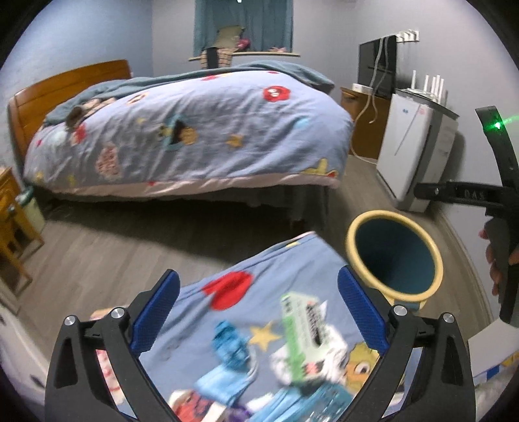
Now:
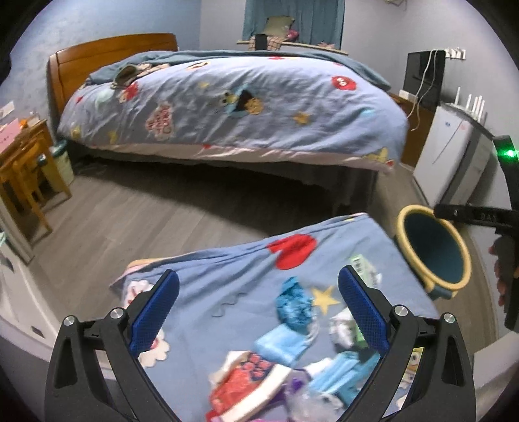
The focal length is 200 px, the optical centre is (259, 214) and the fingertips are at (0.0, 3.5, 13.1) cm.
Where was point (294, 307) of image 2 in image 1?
[226, 350]
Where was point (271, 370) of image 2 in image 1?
[208, 409]
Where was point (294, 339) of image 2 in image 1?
[232, 378]
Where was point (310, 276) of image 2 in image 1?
[247, 314]
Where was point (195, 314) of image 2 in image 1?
[147, 357]
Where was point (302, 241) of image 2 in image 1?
[237, 278]
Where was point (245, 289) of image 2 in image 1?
[184, 333]
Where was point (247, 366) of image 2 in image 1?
[191, 404]
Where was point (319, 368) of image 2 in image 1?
[260, 404]
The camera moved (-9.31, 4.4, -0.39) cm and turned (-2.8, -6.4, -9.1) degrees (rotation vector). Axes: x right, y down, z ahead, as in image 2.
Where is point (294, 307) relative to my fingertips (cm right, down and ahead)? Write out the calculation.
Same point in image 1: (226, 350)
Lens distortion: too large to triangulate
Depth by eye ~ 23.8 cm
Right of the camera ~ 4.5 cm
Down from the camera ~ 12.1 cm
From the fingertips = (right, down, depth) - fingertips = (4.5, 12.1, 23.8) - (0.0, 3.5, 13.1) = (4.5, 8.6, 10.7) cm
Between the fingers? no
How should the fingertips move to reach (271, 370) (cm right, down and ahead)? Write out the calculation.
Same point in image 1: (208, 409)
Lens distortion: too large to triangulate
Depth by eye ~ 17.2 cm
Right of the camera ~ 1.3 cm
Down from the camera ~ 17.4 cm
From the fingertips = (right, down, depth) - fingertips = (1.3, 17.4, 17.2) - (0.0, 3.5, 13.1) = (1.3, 13.9, 4.1) cm
Between the fingers? no
